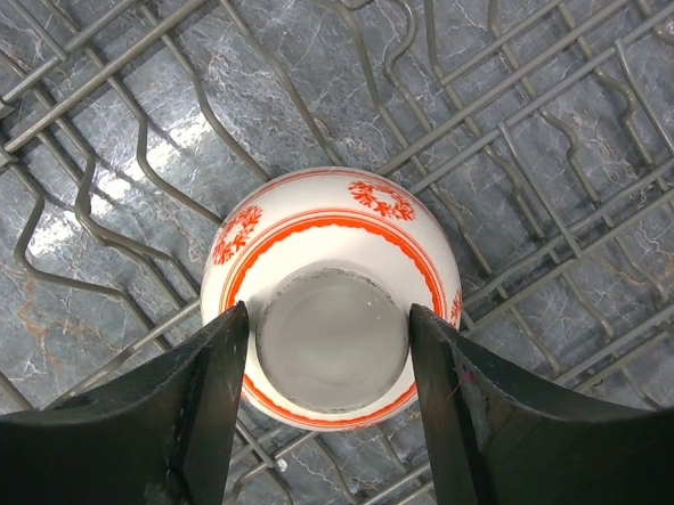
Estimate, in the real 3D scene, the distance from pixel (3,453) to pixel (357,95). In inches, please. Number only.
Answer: 7.2
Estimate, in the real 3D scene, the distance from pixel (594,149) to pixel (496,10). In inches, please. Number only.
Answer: 3.0
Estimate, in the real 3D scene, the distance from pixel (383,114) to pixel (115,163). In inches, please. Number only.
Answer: 4.7
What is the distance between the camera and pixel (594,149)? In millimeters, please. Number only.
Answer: 204
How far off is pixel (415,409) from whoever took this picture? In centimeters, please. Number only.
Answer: 22.1
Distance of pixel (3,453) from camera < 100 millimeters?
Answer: yes
